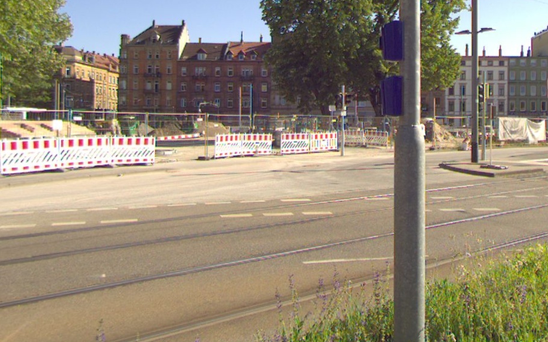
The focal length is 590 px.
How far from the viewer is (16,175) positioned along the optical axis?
17316 millimetres

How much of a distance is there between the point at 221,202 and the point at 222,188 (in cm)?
240

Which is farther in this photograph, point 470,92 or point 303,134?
point 303,134

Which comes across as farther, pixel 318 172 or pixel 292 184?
pixel 318 172

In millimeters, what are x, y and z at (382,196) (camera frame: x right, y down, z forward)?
(2154, 480, 11608)

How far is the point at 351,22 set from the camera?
47.5m

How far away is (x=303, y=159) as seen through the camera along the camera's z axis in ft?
80.2

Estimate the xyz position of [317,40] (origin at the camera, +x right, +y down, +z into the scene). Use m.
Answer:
(3.67, -10.48, 48.93)

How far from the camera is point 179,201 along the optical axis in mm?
11027

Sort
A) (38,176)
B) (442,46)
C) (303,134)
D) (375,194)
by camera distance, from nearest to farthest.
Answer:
(375,194) → (38,176) → (303,134) → (442,46)

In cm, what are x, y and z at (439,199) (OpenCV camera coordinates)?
(317, 52, 1124)

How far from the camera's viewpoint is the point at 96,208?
10468mm

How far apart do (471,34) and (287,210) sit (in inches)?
586

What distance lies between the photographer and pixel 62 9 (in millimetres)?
40687

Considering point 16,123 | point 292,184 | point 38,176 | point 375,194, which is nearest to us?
point 375,194

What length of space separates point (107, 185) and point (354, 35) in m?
37.1

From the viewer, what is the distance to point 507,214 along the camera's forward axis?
30.3 ft

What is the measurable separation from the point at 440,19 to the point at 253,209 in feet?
158

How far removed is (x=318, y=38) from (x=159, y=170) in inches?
1249

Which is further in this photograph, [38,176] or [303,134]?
[303,134]

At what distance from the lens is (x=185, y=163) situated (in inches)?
895

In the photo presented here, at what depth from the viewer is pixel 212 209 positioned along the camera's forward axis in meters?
10.0

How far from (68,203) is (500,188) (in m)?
9.01
